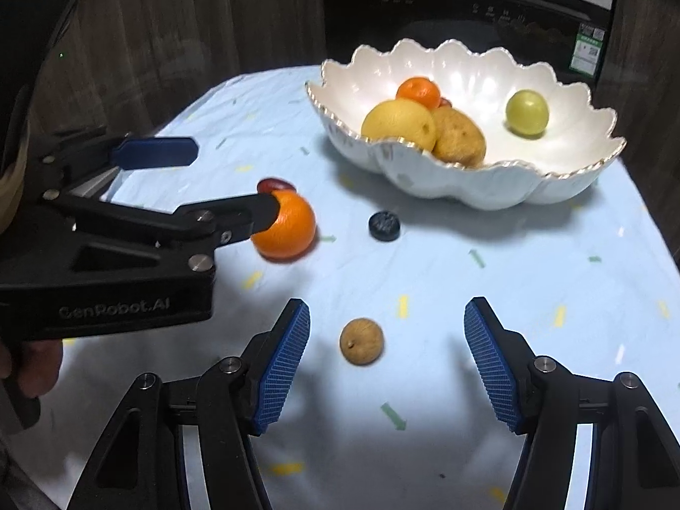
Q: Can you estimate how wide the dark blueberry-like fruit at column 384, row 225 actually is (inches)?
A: Best guess: 0.8 in.
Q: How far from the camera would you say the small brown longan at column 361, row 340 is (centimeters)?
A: Around 13.9 cm.
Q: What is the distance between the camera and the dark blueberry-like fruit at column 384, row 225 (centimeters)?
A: Roughly 20.4 cm.
